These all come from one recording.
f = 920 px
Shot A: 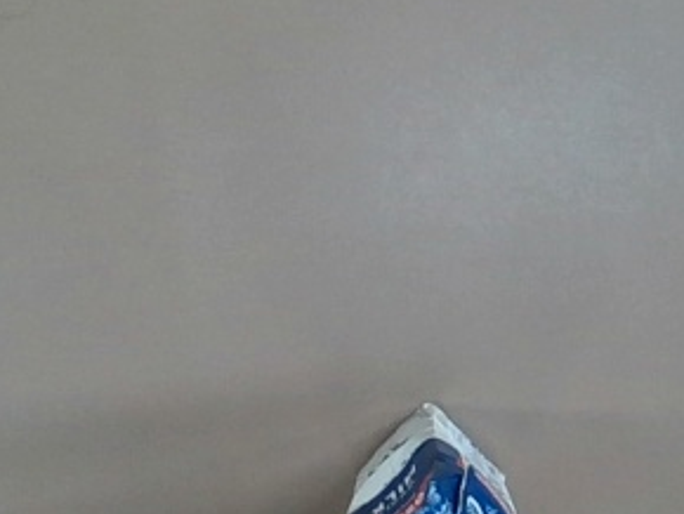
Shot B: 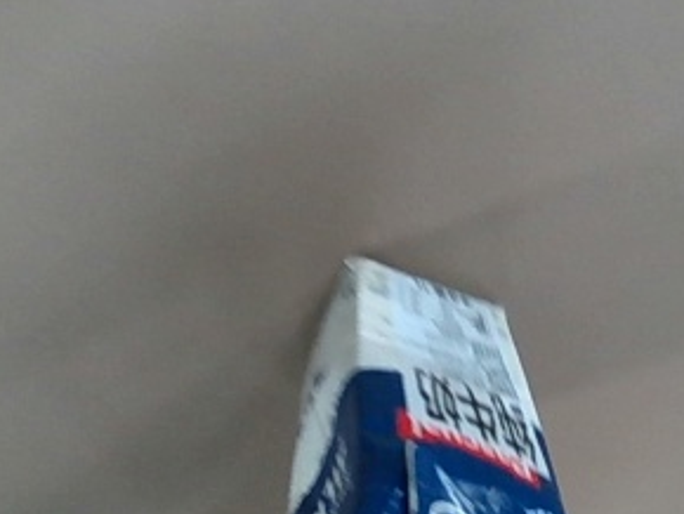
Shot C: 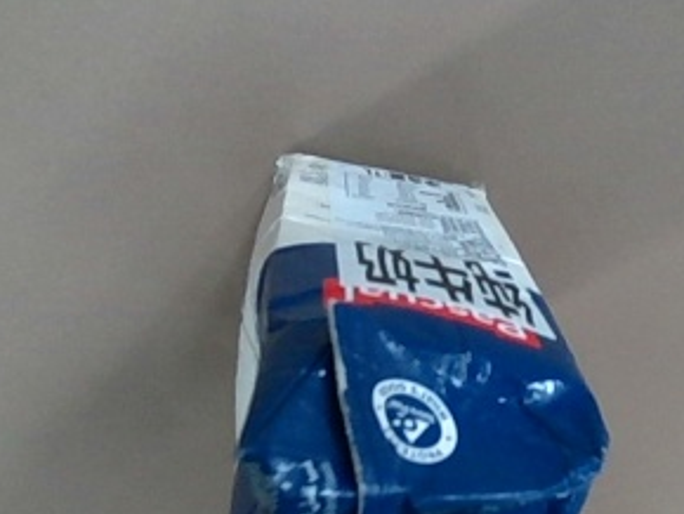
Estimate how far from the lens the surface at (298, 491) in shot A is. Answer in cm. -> 61.5 cm
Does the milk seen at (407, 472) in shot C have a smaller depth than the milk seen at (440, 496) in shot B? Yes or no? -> yes
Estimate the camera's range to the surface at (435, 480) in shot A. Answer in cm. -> 43.4 cm
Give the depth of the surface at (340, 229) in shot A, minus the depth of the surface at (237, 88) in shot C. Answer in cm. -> 28.9 cm
